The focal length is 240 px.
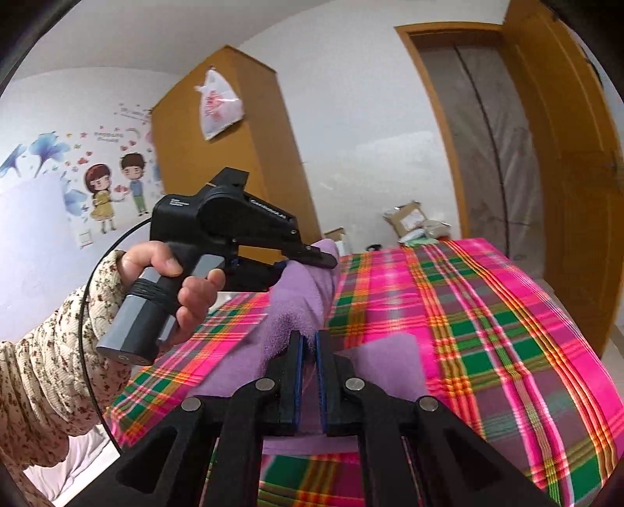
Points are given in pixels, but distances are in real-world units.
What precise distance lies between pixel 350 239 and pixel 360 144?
65.4 centimetres

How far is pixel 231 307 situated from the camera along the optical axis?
0.628m

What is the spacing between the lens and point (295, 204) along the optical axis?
1392 mm

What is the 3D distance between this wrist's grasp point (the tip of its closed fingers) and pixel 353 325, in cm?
27.2

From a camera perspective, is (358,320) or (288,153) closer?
(358,320)

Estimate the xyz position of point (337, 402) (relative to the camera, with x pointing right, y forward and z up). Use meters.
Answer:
(0.009, 0.074, -0.044)

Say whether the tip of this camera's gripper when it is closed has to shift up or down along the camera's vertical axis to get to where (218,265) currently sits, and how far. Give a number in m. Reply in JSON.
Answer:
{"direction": "up", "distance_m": 0.043}

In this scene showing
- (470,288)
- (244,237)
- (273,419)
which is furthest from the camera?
(470,288)

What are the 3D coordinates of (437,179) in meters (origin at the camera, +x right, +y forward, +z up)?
(0.788, 1.248, 0.583)

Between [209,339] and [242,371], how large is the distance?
184mm

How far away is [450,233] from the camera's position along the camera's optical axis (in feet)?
4.330

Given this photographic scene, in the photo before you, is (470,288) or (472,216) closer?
(470,288)

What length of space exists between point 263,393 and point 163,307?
0.100 meters

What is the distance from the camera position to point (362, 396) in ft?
0.238

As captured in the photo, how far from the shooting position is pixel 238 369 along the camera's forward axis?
13.29 inches

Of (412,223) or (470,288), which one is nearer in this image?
(470,288)

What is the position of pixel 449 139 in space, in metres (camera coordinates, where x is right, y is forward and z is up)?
(0.853, 1.105, 0.823)

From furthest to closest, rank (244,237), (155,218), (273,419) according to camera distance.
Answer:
(244,237), (155,218), (273,419)

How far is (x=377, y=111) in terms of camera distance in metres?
1.222

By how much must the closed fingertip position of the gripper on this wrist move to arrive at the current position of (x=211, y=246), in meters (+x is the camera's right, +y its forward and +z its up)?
(-0.079, 0.048, 0.058)

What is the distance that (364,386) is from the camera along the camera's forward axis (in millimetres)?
78

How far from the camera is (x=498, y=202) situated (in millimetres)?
1324

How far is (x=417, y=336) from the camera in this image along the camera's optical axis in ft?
1.004

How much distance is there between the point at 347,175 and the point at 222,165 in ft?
2.610

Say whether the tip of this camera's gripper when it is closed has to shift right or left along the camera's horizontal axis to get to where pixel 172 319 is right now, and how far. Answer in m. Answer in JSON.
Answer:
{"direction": "left", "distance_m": 0.090}

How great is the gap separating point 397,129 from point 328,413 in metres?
1.588

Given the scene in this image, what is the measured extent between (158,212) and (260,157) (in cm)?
110.2
